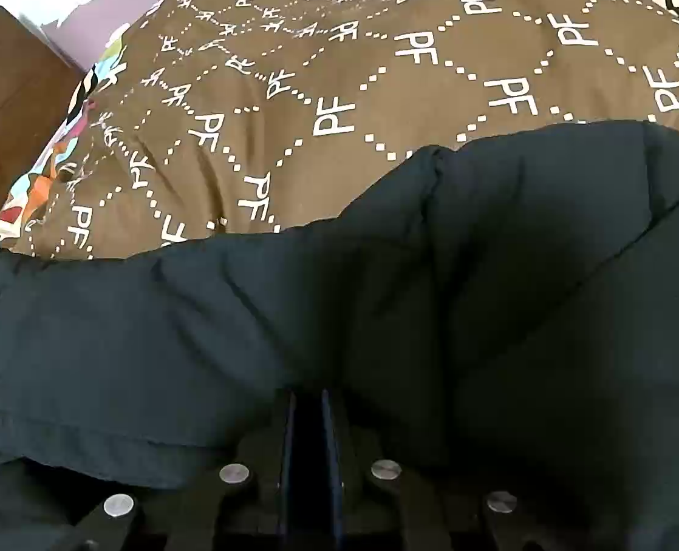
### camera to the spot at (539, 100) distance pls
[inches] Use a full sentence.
Looking through the camera, the spot at (539, 100) is about 6.4 in away.

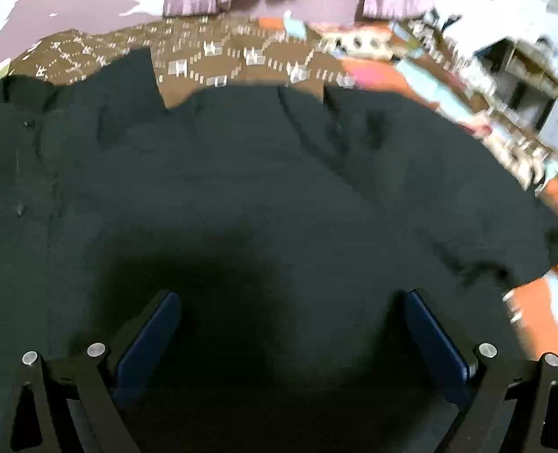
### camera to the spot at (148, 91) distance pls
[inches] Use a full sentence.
Looking through the camera, the spot at (148, 91) is about 8.1 in away.

